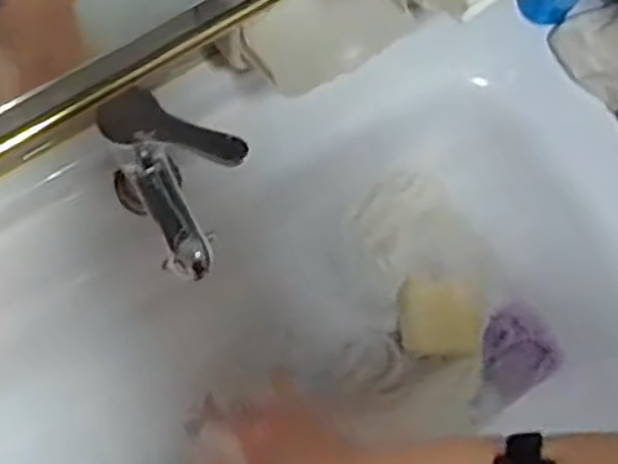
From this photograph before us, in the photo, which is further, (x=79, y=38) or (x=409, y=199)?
(x=409, y=199)

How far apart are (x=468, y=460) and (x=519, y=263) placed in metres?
0.285

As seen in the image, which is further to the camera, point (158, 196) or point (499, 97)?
point (499, 97)

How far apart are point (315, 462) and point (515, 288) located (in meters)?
0.314

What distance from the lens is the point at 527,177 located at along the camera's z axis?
0.733 metres

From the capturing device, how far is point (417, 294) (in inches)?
29.96

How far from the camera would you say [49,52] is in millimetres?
560

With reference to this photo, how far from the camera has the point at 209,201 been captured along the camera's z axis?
75.3cm

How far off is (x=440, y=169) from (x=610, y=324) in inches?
8.03

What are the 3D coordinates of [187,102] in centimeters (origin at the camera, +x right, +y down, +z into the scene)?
(-11.7, -12.6, 72.0)

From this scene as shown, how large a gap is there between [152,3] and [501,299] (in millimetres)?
484

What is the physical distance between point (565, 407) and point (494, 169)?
0.226 meters

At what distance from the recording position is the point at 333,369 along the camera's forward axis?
745 millimetres

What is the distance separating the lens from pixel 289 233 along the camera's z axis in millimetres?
765

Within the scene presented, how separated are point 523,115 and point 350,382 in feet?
0.978

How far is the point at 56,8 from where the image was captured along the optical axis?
0.561 metres

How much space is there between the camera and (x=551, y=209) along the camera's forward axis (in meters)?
0.731

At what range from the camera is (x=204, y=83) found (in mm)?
717

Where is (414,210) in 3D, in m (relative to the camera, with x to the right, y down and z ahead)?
(0.102, -0.022, 0.760)

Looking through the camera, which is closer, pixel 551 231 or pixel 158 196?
pixel 158 196

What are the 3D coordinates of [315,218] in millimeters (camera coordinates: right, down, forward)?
(6, -14, 763)
